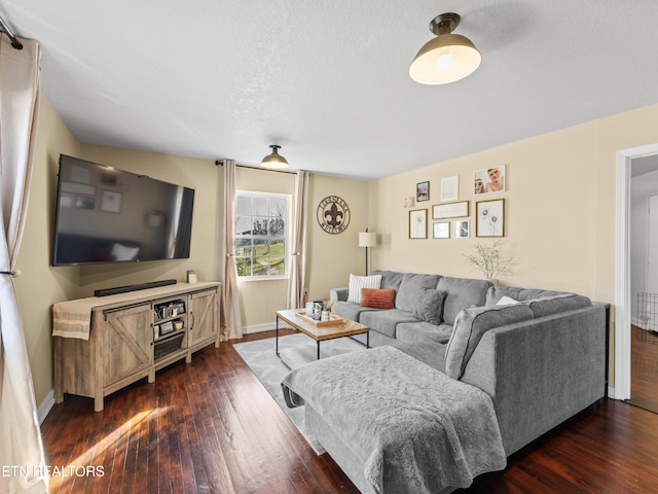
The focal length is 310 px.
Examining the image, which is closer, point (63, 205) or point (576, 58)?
point (576, 58)

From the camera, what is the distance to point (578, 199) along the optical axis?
2934 millimetres

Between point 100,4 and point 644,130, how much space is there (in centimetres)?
388

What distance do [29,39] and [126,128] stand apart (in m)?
1.31

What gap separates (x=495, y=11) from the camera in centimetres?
151

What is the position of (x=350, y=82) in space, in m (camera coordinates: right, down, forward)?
(0.15, -1.18, 2.19)

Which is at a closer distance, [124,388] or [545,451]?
[545,451]

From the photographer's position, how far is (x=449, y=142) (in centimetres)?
348

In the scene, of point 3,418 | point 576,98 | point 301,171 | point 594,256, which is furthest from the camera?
point 301,171

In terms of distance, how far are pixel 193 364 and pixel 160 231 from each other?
157 cm

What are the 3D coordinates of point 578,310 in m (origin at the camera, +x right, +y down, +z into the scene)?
(1.95, 0.49, 2.38)

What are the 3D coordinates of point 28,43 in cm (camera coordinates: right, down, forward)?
(-176, -119, 179)

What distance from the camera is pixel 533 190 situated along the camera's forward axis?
327cm

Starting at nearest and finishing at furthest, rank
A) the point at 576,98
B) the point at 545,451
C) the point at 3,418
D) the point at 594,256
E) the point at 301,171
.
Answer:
the point at 3,418 < the point at 545,451 < the point at 576,98 < the point at 594,256 < the point at 301,171

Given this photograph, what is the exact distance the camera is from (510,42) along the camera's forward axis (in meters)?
1.73

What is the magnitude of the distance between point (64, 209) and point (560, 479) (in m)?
3.96

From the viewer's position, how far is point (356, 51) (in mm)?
1833

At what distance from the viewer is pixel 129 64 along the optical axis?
1.99 metres

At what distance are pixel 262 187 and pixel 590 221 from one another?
3.98 m

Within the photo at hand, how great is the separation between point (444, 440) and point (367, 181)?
473 centimetres

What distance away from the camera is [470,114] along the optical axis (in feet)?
8.90

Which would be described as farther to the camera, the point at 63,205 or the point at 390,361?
the point at 63,205

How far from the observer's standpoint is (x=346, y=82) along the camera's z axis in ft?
7.17
